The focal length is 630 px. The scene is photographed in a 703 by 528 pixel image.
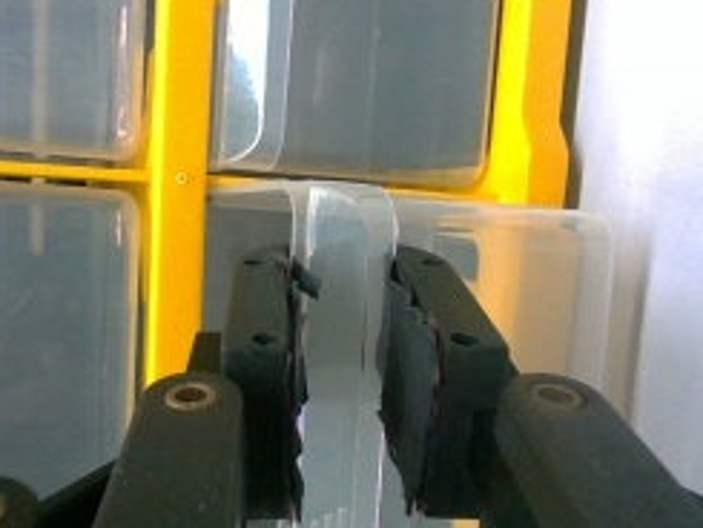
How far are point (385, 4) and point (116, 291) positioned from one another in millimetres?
96

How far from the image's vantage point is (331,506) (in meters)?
0.092

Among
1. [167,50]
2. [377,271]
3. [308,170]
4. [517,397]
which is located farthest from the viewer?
[308,170]

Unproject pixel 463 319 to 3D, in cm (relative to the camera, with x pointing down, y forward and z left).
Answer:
(0.7, 8.4, -1.4)

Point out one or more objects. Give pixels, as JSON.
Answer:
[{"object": "clear drawer handle", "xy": [345, 262]}]

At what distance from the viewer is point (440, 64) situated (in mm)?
169

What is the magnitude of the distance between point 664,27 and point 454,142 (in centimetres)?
5.6

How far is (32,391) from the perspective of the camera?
12.7 centimetres

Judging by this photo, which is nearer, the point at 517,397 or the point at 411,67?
the point at 517,397

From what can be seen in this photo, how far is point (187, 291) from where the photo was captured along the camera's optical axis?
136mm

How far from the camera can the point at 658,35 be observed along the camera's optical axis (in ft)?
0.543

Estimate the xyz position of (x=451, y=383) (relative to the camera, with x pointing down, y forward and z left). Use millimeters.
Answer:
(15, 78, -12)

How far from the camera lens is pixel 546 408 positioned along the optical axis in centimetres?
7.3

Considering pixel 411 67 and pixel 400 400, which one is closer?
pixel 400 400

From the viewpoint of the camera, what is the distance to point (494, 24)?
0.579 ft

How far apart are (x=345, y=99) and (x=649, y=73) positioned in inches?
3.05

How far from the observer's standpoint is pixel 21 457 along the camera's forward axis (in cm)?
12.7

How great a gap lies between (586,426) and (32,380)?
4.33 inches
